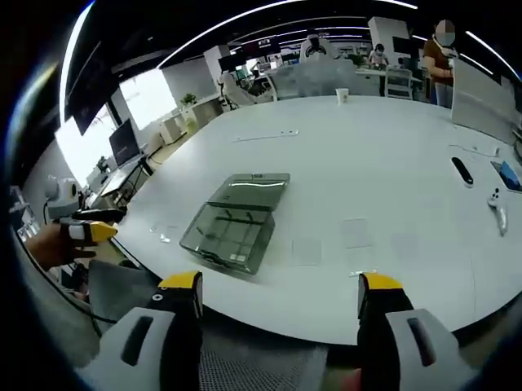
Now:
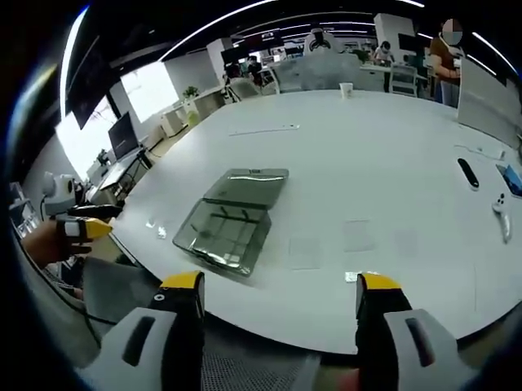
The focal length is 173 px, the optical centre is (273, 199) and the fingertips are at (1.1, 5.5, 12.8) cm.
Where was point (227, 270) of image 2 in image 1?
[233, 269]
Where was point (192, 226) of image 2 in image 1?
[197, 228]
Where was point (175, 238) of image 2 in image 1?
[182, 240]
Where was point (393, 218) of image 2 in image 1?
[390, 217]
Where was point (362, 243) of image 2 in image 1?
[362, 242]
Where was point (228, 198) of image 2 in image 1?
[233, 201]
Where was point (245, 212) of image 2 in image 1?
[249, 214]
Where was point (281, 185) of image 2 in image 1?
[283, 189]
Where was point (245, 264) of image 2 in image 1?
[251, 263]
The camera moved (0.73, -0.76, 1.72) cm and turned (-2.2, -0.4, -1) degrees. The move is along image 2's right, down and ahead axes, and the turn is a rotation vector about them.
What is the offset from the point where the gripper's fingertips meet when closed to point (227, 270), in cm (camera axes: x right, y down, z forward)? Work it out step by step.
Same point in image 1: (233, 269)
Lens distortion: small
Without the rotation = (233, 269) rotated by (2.2, 0.4, 1) degrees = (234, 261)
Shift in y = 261 - 270 = -9 px, too small to triangulate
Depth ≈ 26.3 cm
Right of the camera ≈ -7.7 cm
Down from the camera ≈ 11.9 cm
Offset = (right, down, depth) - fingertips = (-7.7, 11.9, 26.3) - (1.1, 5.5, 12.8) = (-8.8, 6.4, 13.5) cm
If I closed now, would that point be between the fingertips? no
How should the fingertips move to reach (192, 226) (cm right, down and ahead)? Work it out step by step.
Same point in image 1: (197, 228)
Lens distortion: small
Without the rotation = (197, 228) rotated by (2.2, 0.4, 1) degrees = (198, 220)
Shift in x = 198 - 192 = 6 px, too small to triangulate
Depth ≈ 32.7 cm
Right of the camera ≈ -16.8 cm
Down from the camera ≈ 5.5 cm
Offset = (right, down, depth) - fingertips = (-16.8, 5.5, 32.7) - (1.1, 5.5, 12.8) = (-17.9, 0.0, 19.9) cm
If I closed now, would that point be between the fingertips? no
